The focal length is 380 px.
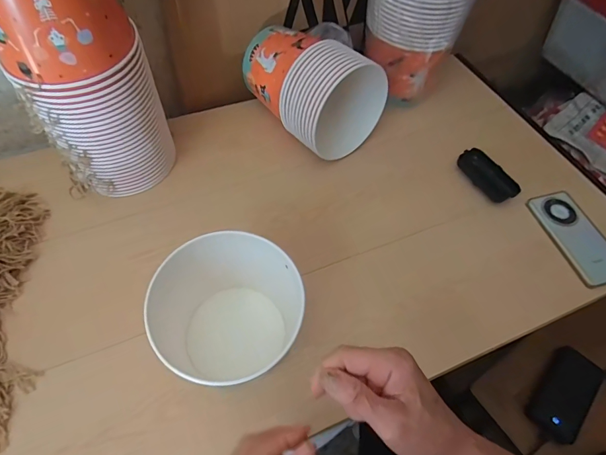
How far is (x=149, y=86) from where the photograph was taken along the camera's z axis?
55.4cm

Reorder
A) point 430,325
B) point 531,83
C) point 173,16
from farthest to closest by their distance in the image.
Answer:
point 531,83 > point 173,16 > point 430,325

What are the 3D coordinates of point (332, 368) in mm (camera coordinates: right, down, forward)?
(24, 115, 306)

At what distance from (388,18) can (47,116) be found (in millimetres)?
528

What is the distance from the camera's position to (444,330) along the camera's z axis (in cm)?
53.7

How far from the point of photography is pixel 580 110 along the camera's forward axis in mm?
1022

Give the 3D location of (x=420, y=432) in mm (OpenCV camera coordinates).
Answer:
(87, 151, 280)

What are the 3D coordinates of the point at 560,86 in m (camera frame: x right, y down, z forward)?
(0.742, -0.407, 1.105)

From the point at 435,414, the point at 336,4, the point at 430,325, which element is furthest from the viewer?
the point at 336,4

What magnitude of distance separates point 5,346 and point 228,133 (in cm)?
45.8

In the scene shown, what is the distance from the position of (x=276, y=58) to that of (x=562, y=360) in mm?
737

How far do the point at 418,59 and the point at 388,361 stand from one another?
52.9 centimetres

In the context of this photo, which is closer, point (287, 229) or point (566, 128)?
point (287, 229)

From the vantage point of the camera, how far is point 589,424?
0.646 m

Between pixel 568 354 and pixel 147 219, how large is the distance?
0.784 meters

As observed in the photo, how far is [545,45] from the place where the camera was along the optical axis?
109.4 centimetres

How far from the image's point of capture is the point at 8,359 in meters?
0.468

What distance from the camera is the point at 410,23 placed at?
609mm

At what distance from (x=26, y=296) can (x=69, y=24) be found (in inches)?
14.41

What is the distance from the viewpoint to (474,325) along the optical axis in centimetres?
54.8

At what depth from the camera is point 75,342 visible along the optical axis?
19.37 inches

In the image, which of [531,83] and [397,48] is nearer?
[397,48]

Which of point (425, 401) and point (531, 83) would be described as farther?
point (531, 83)
